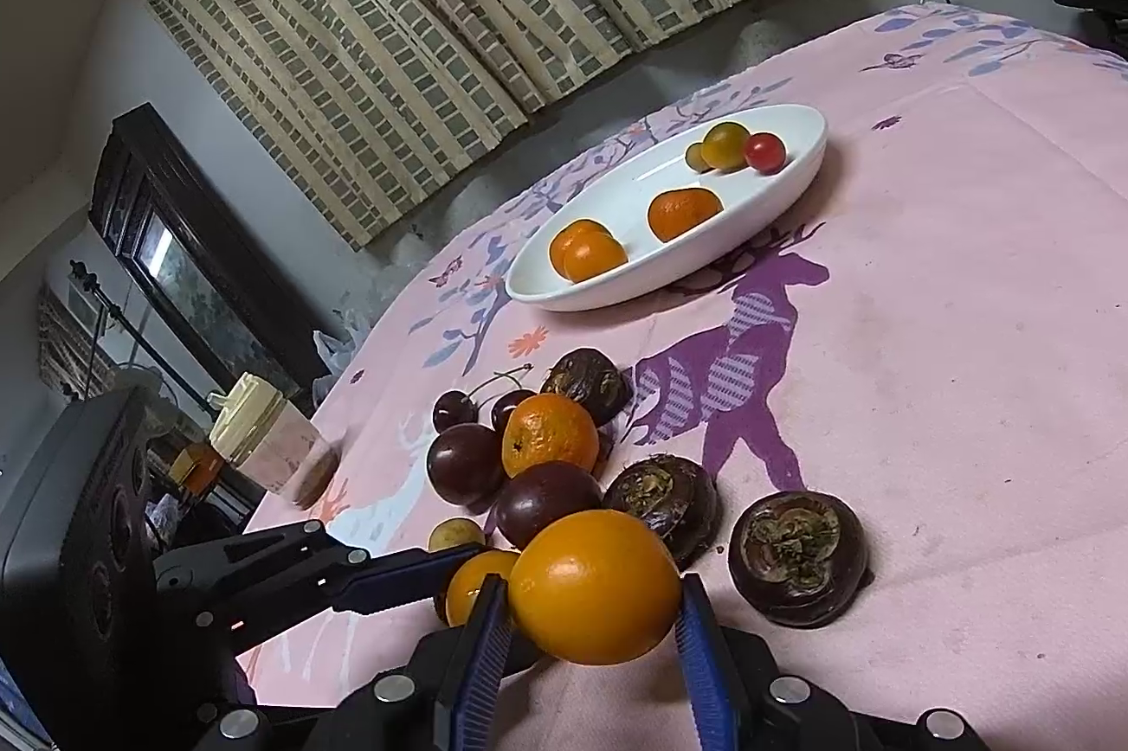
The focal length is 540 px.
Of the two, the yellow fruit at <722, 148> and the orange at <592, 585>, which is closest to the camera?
The orange
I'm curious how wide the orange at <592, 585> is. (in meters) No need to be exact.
0.03 meters
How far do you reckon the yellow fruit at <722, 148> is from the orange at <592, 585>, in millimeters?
349 millimeters
